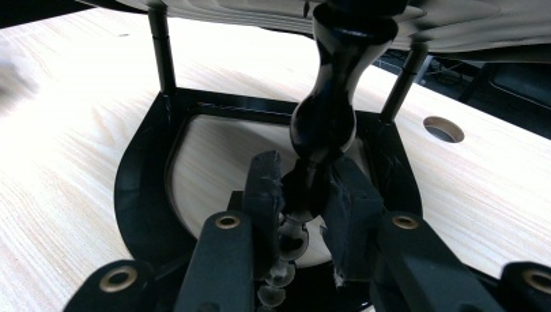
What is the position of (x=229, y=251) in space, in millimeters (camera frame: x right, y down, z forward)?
(-10, 20, 62)

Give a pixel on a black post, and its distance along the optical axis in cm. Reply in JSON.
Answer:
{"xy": [323, 117], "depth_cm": 8.0}

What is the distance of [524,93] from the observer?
3.115 feet

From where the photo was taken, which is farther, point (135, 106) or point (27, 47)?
point (27, 47)

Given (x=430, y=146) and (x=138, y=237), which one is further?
(x=430, y=146)

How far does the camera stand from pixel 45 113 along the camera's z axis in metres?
0.298

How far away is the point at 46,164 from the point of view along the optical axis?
0.255 m

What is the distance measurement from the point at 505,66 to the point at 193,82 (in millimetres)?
1103

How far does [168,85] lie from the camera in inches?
11.79

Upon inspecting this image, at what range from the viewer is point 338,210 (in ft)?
0.281

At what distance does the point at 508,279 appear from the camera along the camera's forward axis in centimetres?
5.6

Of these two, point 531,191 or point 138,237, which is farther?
point 531,191

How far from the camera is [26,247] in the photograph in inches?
8.05

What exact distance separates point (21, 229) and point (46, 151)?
0.080 m

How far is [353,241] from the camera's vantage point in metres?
0.079

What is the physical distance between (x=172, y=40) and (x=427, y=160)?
382 mm

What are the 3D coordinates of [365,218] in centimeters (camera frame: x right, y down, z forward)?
(2.3, 1.6, 7.7)

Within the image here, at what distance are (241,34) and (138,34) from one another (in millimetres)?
156
